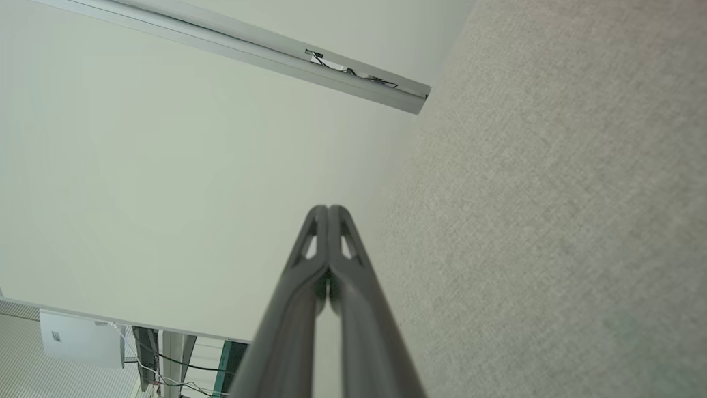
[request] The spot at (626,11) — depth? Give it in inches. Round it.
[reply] 7 in
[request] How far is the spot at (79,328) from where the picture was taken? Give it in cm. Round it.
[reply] 114 cm
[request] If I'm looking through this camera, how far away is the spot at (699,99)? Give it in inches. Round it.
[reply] 5 in
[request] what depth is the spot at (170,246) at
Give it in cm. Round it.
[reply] 93 cm
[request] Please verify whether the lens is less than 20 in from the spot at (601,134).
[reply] yes
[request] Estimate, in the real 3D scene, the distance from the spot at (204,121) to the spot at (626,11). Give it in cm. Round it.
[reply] 71 cm
